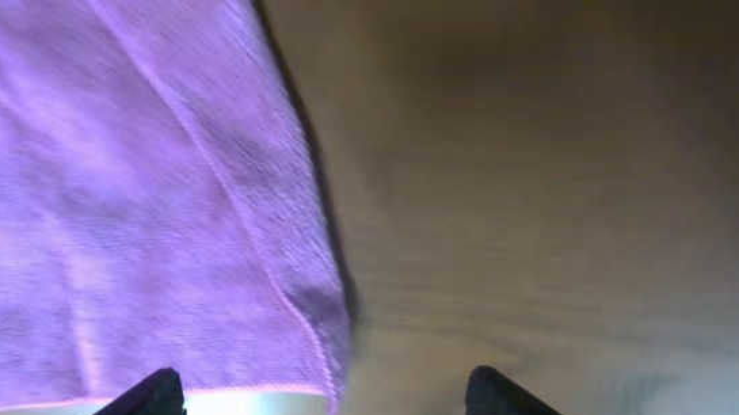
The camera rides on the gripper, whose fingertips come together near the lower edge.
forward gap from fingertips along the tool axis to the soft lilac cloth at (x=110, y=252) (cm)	10.8
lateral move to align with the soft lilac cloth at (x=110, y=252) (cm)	left 9.6
